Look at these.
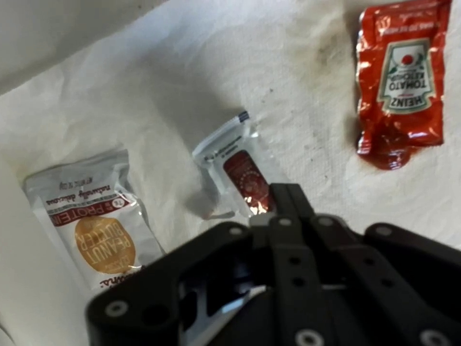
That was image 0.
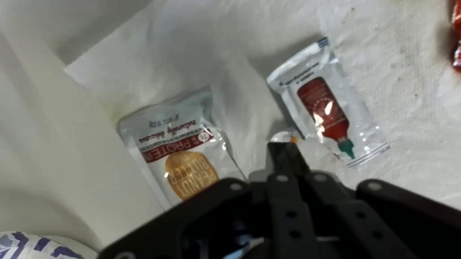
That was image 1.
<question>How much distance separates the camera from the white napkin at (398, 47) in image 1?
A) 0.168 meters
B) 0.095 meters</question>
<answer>A)</answer>
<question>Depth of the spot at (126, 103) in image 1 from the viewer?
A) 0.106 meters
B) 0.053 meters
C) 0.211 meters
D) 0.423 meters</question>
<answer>C)</answer>
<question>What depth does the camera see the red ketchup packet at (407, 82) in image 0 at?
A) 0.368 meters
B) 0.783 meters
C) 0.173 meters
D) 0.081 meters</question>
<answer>C)</answer>
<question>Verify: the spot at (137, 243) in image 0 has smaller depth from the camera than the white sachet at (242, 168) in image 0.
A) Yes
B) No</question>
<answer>B)</answer>
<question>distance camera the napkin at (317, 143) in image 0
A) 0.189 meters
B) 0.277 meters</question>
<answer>A)</answer>
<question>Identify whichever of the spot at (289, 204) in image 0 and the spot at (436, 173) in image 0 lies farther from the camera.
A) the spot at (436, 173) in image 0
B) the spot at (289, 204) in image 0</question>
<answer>A)</answer>
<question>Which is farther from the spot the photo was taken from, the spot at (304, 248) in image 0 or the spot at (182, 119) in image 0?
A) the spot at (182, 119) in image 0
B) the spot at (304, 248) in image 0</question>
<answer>A)</answer>
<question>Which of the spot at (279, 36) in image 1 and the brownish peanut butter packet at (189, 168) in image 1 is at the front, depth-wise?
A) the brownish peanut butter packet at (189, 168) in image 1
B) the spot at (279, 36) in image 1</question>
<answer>B)</answer>
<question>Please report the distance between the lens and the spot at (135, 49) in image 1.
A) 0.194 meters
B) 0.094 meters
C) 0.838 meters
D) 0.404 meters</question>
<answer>A)</answer>
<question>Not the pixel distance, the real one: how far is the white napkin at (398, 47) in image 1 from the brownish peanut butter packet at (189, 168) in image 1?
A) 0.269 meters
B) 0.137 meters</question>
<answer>B)</answer>
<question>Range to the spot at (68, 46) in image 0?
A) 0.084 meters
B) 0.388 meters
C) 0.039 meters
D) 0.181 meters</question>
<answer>D)</answer>
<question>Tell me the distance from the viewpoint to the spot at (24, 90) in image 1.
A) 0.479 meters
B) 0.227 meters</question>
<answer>B)</answer>
